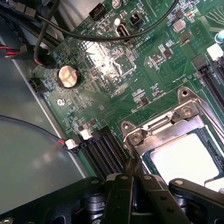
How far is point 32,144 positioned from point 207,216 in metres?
0.137

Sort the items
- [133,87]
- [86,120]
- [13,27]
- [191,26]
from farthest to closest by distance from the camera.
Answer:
[13,27], [86,120], [133,87], [191,26]

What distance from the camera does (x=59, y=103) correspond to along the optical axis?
183 millimetres

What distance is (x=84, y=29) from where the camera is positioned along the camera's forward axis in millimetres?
159

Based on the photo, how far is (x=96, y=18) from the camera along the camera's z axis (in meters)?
0.150

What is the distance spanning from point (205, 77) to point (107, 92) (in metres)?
0.079

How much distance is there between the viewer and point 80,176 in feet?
0.599

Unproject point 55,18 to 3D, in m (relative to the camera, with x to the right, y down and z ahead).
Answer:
(-0.057, -0.093, 0.185)

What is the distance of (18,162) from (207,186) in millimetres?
147

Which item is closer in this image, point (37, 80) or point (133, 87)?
point (133, 87)

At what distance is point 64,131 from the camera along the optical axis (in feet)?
0.625

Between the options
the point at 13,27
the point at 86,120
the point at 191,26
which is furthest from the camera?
the point at 13,27

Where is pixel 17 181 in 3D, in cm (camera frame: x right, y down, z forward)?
(-6.8, 5.0, 13.3)

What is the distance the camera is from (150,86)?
0.485 feet

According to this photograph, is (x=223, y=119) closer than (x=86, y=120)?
Yes

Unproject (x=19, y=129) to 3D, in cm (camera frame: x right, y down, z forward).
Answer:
(-7.7, 1.4, 15.6)

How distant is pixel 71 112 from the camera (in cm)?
18.2

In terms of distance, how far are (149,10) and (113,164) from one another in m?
0.133

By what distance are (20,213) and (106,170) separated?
0.348ft

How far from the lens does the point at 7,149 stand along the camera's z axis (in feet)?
0.455

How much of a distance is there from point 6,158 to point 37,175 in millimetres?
27

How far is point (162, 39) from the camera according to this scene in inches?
5.40

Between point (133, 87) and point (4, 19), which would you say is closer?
point (133, 87)
